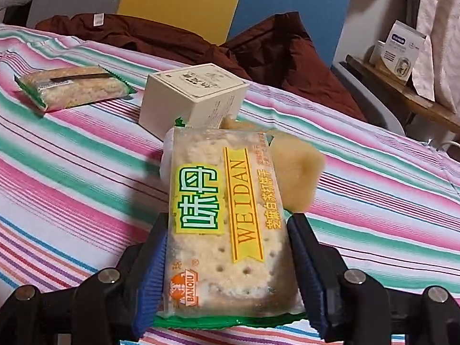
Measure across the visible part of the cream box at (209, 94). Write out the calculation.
Actual size ≈ 10.5 cm
Edges: (139, 111), (248, 86)
Size in the image = sqrt((248 - 139)^2 + (111 - 86)^2) = 112 px
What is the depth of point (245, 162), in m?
0.13
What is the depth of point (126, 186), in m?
0.18
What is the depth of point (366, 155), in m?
0.35
